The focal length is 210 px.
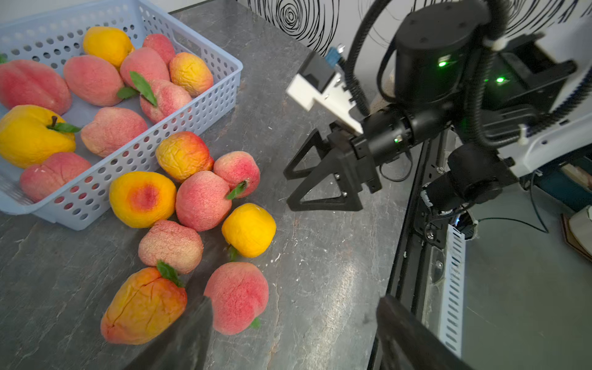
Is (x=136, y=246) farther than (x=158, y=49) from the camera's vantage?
No

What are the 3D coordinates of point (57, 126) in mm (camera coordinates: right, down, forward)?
(-303, -72, 264)

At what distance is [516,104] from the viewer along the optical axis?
7.96 inches

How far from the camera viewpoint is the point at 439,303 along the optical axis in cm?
34.4

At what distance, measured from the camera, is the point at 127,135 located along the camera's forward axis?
28.1cm

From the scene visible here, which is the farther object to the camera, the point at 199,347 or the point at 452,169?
the point at 452,169

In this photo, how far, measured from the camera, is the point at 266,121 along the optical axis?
43.7 centimetres

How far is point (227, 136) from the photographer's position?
39.2 centimetres

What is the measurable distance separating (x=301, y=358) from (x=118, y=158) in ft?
1.058

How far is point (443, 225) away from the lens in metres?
0.417

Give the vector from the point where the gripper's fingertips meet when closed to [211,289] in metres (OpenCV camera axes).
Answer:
(-0.089, 0.053, 0.126)

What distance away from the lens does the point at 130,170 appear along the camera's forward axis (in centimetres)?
27.4

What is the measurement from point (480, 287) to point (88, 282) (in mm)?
609

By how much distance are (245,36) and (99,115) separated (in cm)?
43.1

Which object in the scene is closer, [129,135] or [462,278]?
[129,135]

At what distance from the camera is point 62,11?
1.036 feet

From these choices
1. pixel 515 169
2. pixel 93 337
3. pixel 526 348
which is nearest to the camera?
pixel 93 337

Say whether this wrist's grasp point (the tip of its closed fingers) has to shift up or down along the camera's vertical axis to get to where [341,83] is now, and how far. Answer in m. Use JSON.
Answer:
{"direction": "up", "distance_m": 0.153}

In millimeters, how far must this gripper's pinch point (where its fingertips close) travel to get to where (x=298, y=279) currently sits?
225

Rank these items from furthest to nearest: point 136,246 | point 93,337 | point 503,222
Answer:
point 503,222
point 136,246
point 93,337

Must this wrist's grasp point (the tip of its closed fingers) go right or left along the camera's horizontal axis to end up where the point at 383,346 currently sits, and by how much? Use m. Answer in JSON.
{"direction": "right", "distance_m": 0.039}

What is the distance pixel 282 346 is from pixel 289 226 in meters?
0.150

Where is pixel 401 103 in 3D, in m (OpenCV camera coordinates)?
(0.113, -0.082, 0.216)

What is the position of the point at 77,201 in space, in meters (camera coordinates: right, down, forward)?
(-0.241, 0.016, 0.230)

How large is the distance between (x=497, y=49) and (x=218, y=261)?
1.157 ft

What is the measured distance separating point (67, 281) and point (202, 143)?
21.4 cm

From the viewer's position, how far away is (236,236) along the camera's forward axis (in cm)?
24.8
